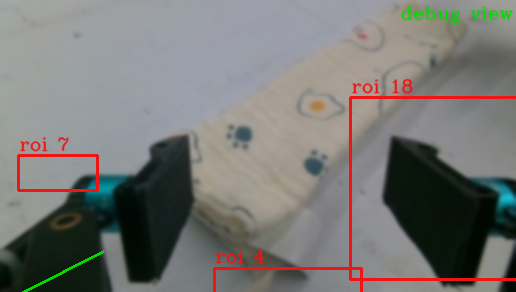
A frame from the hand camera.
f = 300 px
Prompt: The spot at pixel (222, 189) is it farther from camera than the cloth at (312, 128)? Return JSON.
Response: {"result": false}

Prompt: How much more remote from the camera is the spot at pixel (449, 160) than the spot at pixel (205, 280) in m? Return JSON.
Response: {"result_m": 0.062}

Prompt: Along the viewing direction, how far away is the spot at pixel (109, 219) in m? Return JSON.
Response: {"result_m": 0.075}

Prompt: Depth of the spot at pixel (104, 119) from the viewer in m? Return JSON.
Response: {"result_m": 0.186}

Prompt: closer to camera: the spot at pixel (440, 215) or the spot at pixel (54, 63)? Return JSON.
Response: {"result": "spot at pixel (440, 215)"}

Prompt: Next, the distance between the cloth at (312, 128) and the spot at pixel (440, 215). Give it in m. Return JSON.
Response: {"result_m": 0.098}

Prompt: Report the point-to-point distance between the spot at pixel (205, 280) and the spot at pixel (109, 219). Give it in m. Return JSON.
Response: {"result_m": 0.079}

